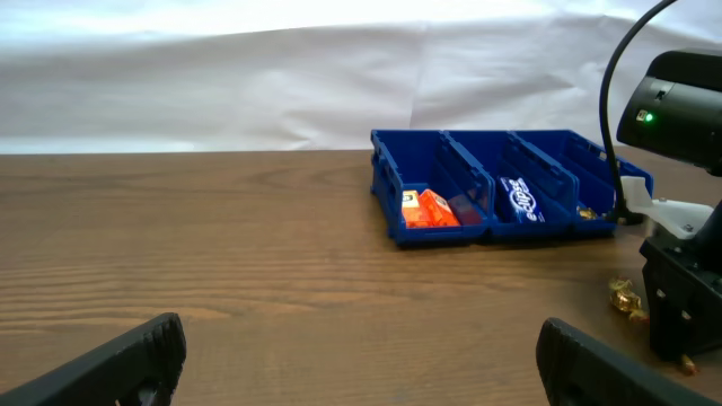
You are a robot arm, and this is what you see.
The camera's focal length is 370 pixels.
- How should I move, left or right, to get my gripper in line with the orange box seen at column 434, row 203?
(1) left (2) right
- (2) right
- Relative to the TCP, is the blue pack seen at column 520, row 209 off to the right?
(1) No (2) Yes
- (2) Yes
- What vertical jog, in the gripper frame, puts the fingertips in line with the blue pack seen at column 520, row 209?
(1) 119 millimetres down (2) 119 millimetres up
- (1) 119 millimetres down
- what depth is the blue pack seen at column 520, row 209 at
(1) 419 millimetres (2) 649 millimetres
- (1) 419 millimetres
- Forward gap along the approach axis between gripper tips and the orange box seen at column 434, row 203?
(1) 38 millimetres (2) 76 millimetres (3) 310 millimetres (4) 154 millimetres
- (3) 310 millimetres
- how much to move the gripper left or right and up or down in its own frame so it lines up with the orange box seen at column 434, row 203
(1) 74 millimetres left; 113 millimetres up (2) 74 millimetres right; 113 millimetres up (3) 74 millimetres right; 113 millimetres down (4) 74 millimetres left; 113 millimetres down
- (3) 74 millimetres right; 113 millimetres down
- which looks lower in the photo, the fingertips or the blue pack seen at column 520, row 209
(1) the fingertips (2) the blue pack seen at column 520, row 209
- (1) the fingertips
